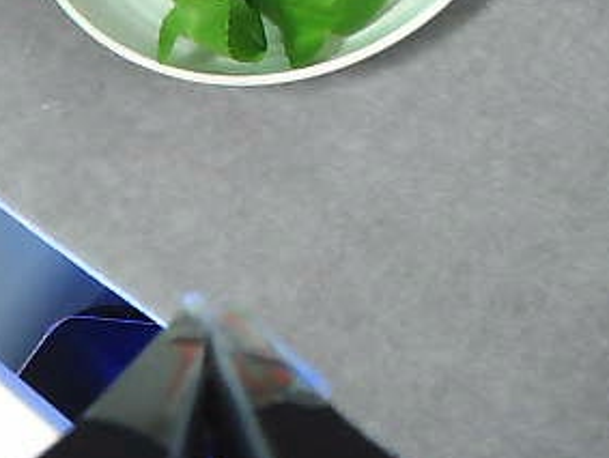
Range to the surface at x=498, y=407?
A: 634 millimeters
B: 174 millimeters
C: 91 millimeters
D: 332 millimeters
D
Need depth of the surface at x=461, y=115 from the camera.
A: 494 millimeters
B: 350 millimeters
B
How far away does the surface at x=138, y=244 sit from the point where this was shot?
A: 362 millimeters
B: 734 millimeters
A
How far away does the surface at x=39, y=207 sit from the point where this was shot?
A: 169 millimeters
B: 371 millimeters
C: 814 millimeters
B
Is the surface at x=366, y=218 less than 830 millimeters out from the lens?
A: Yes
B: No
A
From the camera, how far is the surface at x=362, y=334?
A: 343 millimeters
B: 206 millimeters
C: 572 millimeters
A
